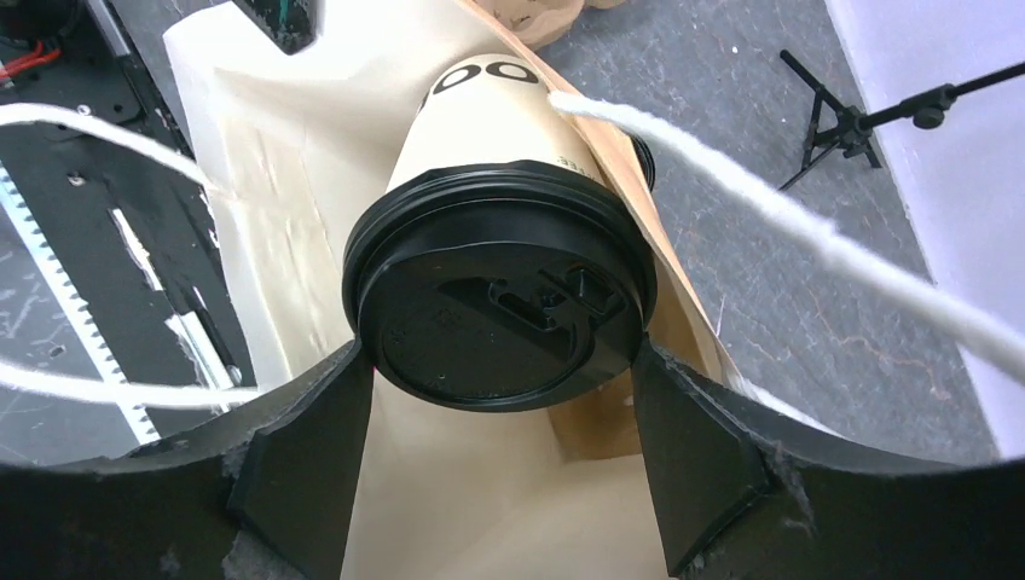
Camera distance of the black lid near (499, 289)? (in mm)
130mm.
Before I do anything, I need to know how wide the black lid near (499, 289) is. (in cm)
8.2cm.
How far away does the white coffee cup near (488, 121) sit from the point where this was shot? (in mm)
149mm.
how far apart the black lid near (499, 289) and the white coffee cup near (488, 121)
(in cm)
5.2cm.
